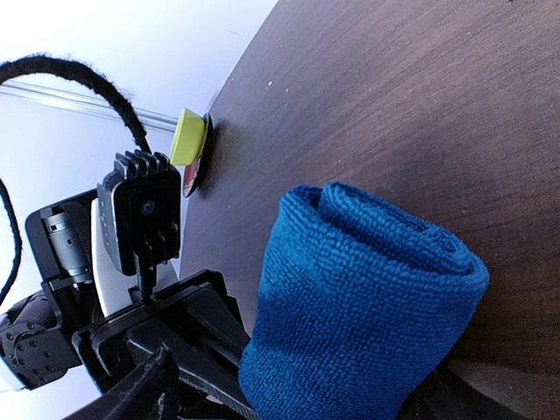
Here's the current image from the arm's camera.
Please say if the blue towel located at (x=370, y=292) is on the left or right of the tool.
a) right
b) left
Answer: a)
